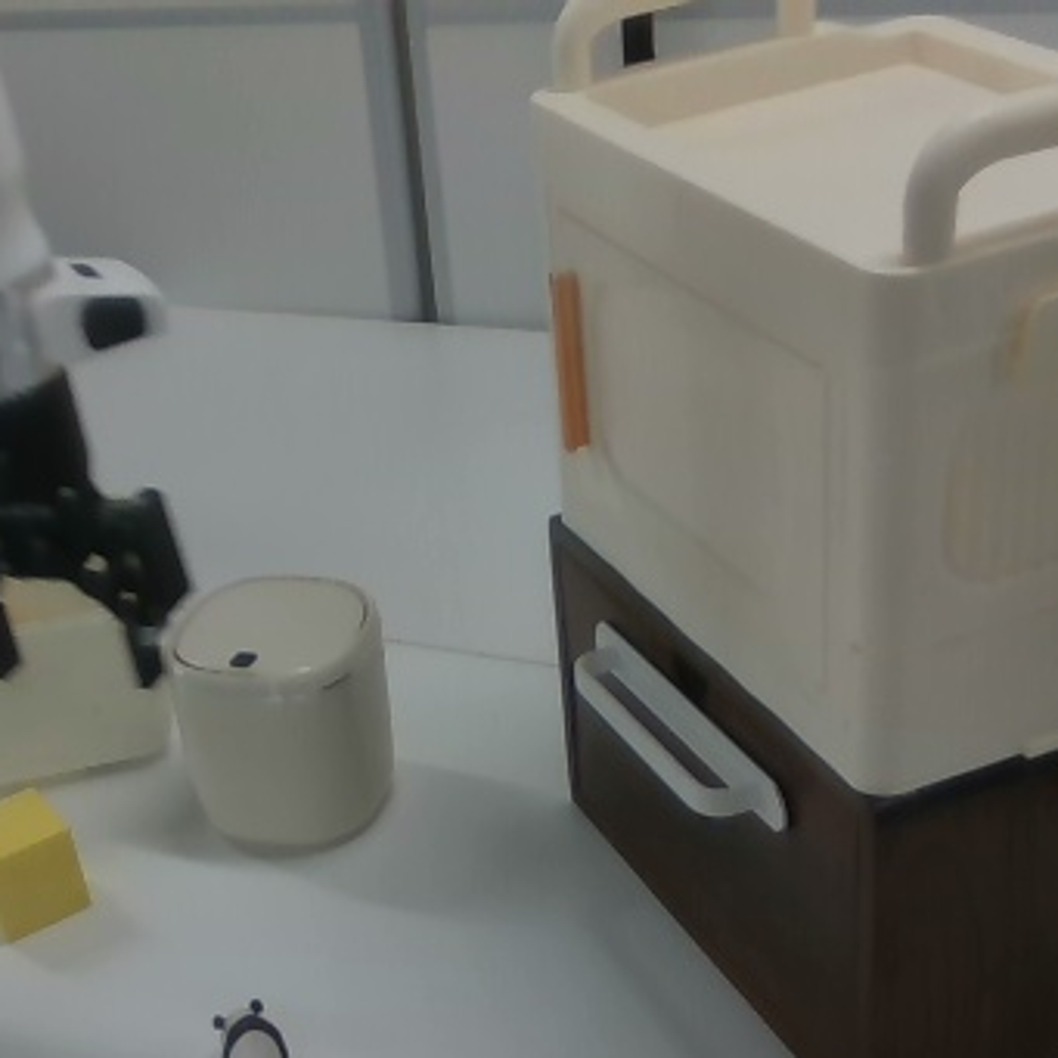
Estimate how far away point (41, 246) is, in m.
0.852
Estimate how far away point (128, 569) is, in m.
0.936
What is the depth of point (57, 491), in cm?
90.0
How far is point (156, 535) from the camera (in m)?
0.913
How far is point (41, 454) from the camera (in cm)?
87.9
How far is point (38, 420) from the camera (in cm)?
87.3
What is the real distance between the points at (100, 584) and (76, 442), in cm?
7.0
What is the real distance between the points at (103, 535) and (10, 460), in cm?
7.6
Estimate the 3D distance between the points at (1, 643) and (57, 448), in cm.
14.1
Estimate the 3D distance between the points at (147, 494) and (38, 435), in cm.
6.0
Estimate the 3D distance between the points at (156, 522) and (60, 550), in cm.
4.9
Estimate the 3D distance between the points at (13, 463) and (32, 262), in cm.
9.2
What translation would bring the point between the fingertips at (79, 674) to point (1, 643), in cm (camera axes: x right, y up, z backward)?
-4.1, 1.6, -0.5
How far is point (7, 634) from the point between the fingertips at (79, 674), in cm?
4.6
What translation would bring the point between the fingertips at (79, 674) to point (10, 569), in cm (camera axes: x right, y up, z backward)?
-2.8, 5.1, 4.0
